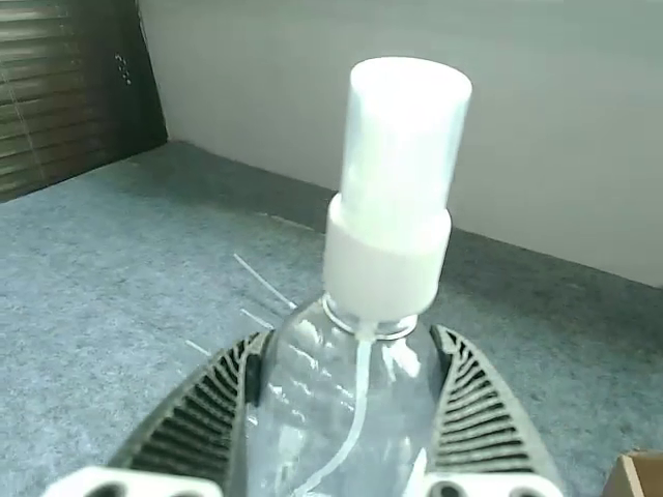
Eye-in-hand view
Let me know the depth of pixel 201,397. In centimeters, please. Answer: 9.0 centimeters
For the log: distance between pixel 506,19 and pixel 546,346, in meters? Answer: 0.274 meters
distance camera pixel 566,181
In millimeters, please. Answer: 432 millimeters
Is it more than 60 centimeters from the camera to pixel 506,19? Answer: no
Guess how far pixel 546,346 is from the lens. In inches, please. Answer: 14.7 inches
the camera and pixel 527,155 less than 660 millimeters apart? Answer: yes
